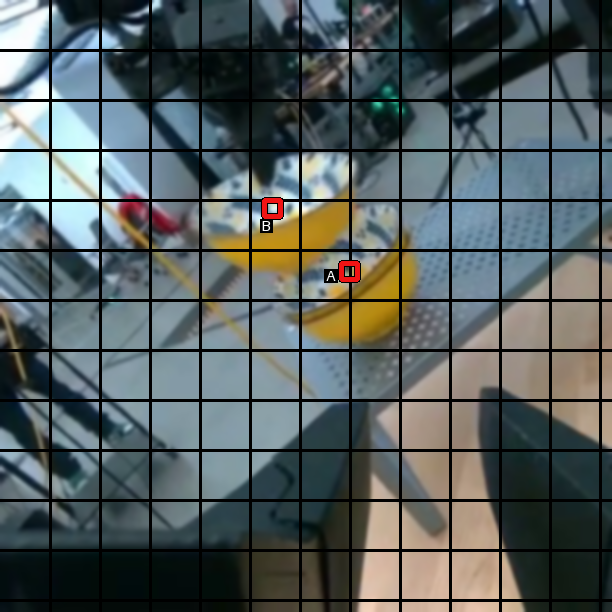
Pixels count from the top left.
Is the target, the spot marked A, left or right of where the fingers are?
Left.
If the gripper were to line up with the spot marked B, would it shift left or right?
Left.
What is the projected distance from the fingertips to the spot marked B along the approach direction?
Roughly 0.339 metres.
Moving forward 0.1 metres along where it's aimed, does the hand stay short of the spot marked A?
Yes.
